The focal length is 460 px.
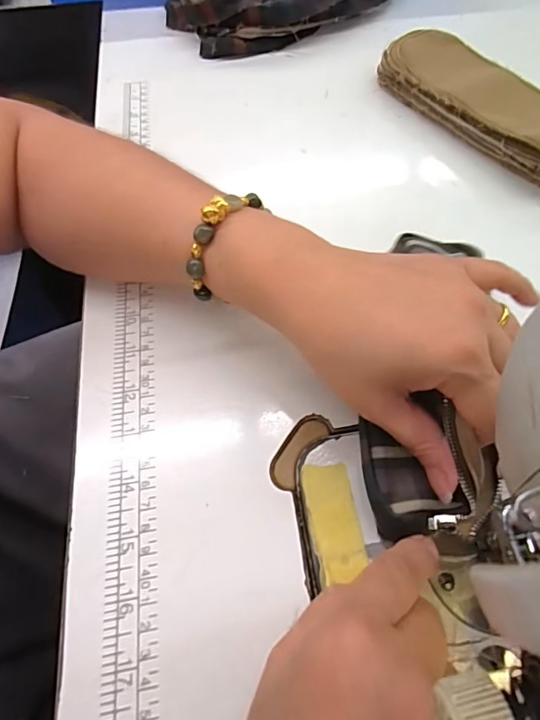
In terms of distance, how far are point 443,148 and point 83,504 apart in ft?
1.222

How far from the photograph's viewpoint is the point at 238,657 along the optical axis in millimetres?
217

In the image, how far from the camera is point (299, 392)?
0.271 metres

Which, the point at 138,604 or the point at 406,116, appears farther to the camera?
the point at 406,116

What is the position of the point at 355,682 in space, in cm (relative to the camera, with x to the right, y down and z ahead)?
(2.6, 9.4, 14.9)

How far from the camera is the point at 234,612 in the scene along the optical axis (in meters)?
0.224

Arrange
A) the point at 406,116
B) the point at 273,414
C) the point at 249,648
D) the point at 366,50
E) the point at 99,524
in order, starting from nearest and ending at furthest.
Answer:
the point at 249,648 < the point at 99,524 < the point at 273,414 < the point at 406,116 < the point at 366,50

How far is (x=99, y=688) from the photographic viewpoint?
216 mm

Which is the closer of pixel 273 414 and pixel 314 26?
pixel 273 414

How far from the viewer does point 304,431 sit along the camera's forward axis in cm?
26.3

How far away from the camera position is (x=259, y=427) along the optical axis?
0.870 feet

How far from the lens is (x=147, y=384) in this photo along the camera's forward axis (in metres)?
0.275

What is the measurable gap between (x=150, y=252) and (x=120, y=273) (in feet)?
0.123

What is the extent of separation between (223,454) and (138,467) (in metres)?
0.045

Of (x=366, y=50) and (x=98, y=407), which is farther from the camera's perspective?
(x=366, y=50)

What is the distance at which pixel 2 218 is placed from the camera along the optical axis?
26.8cm

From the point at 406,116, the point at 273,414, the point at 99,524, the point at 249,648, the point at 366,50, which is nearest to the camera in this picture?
the point at 249,648

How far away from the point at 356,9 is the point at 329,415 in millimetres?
422

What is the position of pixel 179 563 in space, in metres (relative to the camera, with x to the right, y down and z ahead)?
(-0.042, 0.095, 0.235)

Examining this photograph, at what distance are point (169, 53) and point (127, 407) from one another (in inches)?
14.09

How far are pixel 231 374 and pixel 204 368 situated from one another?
0.056 ft

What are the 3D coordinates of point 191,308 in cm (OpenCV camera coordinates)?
(-4.9, -3.4, 29.3)

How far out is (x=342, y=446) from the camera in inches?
10.13
